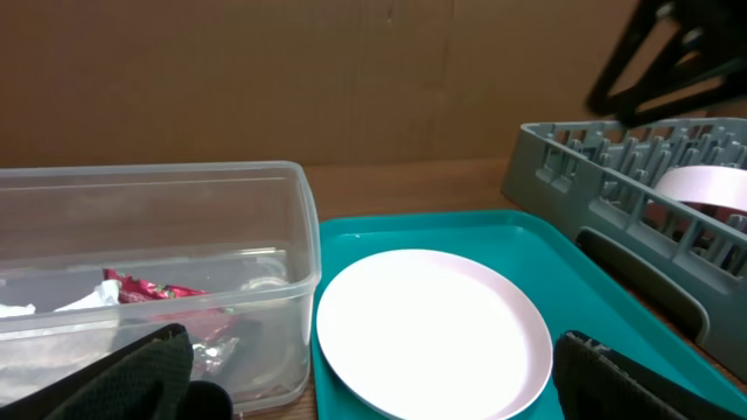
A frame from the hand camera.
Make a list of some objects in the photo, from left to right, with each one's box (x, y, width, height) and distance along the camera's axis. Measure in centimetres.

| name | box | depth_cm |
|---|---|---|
| clear plastic container | [0, 162, 321, 251] | 38.5 |
| red wrapper | [104, 268, 132, 77] | 20.3 |
| teal tray | [312, 210, 435, 210] | 37.9 |
| white plate | [316, 250, 236, 170] | 31.4 |
| gray dish rack | [503, 118, 244, 262] | 43.2 |
| white plate | [655, 166, 92, 45] | 37.1 |

